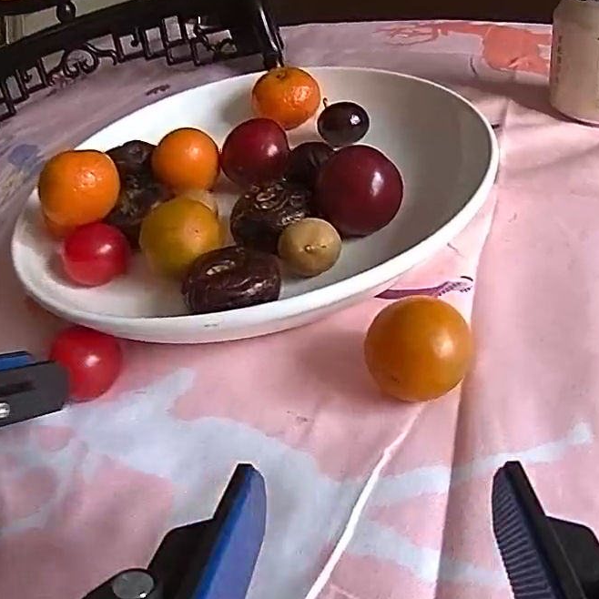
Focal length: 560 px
Could the gripper sweep through the whole left half of the photo and hit the beverage can at <597, 55>? -> no
If a vertical line is drawn on the image halfway between the loose orange-yellow fruit at <417, 348> and the loose red tomato at <89, 360>, is the loose orange-yellow fruit at <417, 348> to its right or left? -> right
With a dark bar growing down from the image's top, would the loose red tomato at <89, 360> stay uncovered longer than the beverage can at <597, 55>? -> yes
Which side of the loose orange-yellow fruit at <417, 348>, right or left from the camera's view, can a gripper come in from sideways with no risk of bumping the beverage can at <597, 55>? -> left
